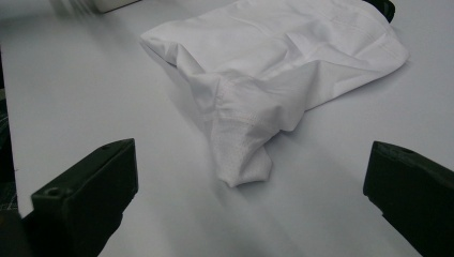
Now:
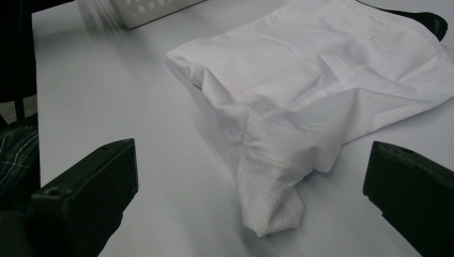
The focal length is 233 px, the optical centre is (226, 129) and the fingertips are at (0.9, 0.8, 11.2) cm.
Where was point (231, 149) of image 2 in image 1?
[205, 116]
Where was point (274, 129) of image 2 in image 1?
[243, 91]
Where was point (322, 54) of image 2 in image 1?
[289, 32]
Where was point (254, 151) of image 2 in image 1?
[225, 112]
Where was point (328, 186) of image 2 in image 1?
[293, 146]
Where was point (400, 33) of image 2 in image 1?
[356, 14]
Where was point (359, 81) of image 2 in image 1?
[320, 56]
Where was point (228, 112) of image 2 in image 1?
[201, 80]
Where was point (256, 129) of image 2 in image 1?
[227, 92]
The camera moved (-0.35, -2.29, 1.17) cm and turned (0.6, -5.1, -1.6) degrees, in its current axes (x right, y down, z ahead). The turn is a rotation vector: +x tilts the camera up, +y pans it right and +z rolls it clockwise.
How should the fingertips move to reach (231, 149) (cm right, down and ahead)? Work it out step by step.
In image 1: (205, 116)
Lens distortion: small
Corrected for the turn = (205, 116) rotated by (-0.6, 5.1, 1.6) degrees = (226, 118)
Shift in y = 118 - 149 = -31 px
Pixels from centre = 118 - 129 = -11 px
Depth = (focal length × move down - pixels from centre × move ahead) / shift = (233 × (-2.29) - (-11) × 1.17) / (-31) = (-533.57 - (-12.87)) / (-31) = -520.7 / (-31) = 16.8 cm
Right of the camera = (x - centre x) × depth / focal length = (231 - 226) × 16.8 / 233 = 0.4 cm
Down from the camera = (y - centre y) × depth / focal length = (149 - 129) × 16.8 / 233 = 1.4 cm
Offset = (right, down, depth) - fingertips = (0.4, 1.4, 16.8) - (0.9, 0.8, 11.2) = (-0.5, 0.6, 5.6) cm
Is that point where the fingertips would close? no
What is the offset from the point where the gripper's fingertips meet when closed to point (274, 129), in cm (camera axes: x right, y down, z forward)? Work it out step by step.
In image 1: (243, 91)
Lens distortion: small
Corrected for the turn = (243, 91) rotated by (-0.6, 5.1, 1.6) degrees = (265, 94)
Shift in y = 94 - 129 = -35 px
Pixels from centre = 94 - 129 = -35 px
Depth = (focal length × move down - pixels from centre × move ahead) / shift = (233 × (-2.29) - (-35) × 1.17) / (-35) = (-533.57 - (-40.95)) / (-35) = -492.62 / (-35) = 14.1 cm
Right of the camera = (x - centre x) × depth / focal length = (274 - 226) × 14.1 / 233 = 2.9 cm
Down from the camera = (y - centre y) × depth / focal length = (129 - 129) × 14.1 / 233 = 0.0 cm
Offset = (right, down, depth) - fingertips = (2.9, 0.0, 14.1) - (0.9, 0.8, 11.2) = (2.0, -0.8, 2.9) cm
Is that point where the fingertips would close? no
